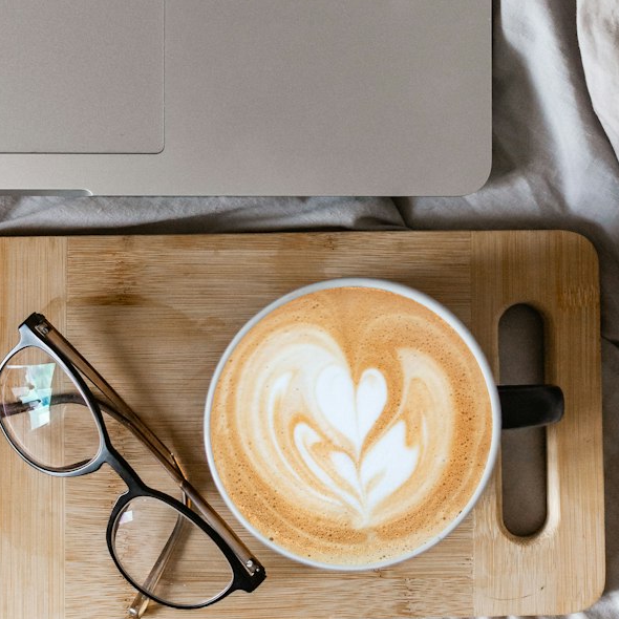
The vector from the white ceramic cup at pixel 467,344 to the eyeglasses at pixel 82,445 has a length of 161 mm.
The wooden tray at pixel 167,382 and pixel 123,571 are 76 mm apart.
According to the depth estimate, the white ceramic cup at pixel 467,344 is 611 mm from the camera.
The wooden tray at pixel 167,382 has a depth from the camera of 664 mm.
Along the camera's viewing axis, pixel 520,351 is 688 mm out.
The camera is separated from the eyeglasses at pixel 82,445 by 657 mm.
